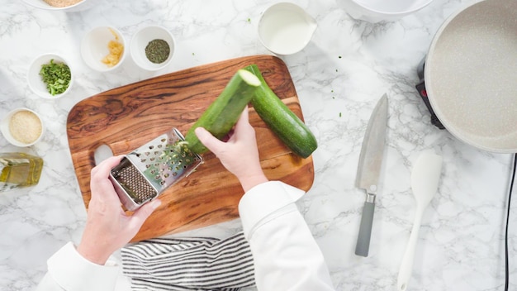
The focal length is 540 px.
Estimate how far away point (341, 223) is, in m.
1.14
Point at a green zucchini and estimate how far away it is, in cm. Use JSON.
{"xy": [282, 118], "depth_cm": 102.0}
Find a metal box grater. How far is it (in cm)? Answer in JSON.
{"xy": [153, 169], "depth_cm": 98.6}
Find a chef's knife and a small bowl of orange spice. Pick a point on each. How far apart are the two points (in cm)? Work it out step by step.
Chef's knife: at (372, 169), depth ≈ 111.1 cm
Small bowl of orange spice: at (103, 49), depth ≈ 109.5 cm
Gap in the image plane ≈ 59.5 cm
Depth gap = 111.1 - 109.5 = 1.6 cm
Straight-line distance = √(gap in the image plane² + depth gap²) = √(59.5² + 1.6²) = 59.5 cm
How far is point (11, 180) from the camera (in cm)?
106.4
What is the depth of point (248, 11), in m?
1.11
